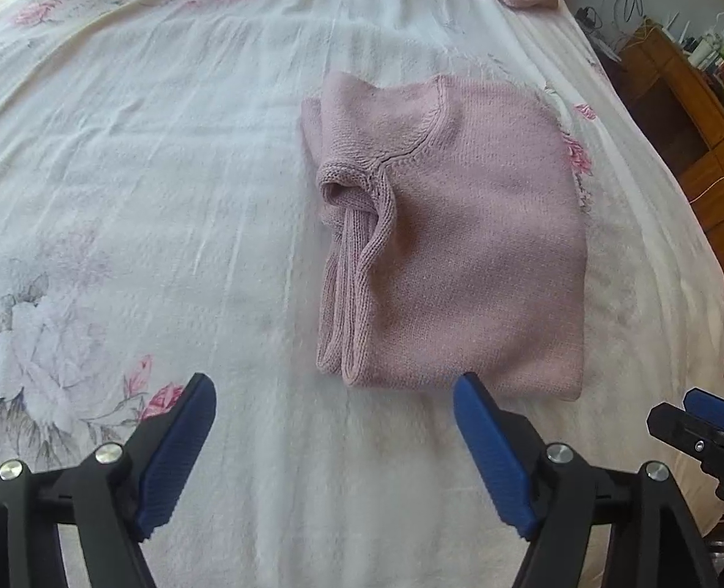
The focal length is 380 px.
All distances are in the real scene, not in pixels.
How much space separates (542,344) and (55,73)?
58.2cm

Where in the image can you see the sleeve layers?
(350, 274)

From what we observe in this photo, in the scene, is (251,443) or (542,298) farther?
(542,298)

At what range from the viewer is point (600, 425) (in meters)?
0.295

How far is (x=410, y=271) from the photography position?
0.801ft

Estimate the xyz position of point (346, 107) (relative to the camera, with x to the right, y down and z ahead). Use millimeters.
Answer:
(-11, -150, 277)

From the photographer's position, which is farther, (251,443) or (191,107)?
(191,107)

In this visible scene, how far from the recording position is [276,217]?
276 millimetres

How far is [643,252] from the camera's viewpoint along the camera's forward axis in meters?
0.419

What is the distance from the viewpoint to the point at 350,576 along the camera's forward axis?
0.203 m

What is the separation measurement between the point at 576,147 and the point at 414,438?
0.467m

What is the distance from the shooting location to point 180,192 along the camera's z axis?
26.2 centimetres

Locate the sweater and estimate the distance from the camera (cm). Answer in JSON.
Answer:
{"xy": [455, 244], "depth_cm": 25.5}

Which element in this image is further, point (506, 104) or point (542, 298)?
point (506, 104)

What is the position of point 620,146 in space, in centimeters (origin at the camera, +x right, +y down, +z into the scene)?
(47.3, -25.9, 52.2)

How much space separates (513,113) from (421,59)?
0.550ft

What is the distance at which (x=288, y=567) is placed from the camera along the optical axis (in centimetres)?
19.4

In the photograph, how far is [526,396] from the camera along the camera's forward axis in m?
0.274

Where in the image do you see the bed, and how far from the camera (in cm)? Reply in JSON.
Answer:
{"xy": [118, 187], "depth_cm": 24.9}

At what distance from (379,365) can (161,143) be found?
0.257 metres
